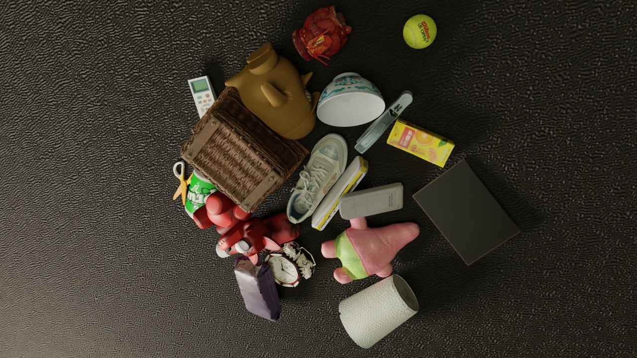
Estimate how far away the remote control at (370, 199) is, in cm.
105.9
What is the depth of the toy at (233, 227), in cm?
107.8
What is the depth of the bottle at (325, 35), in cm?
94.0
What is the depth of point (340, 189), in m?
1.07
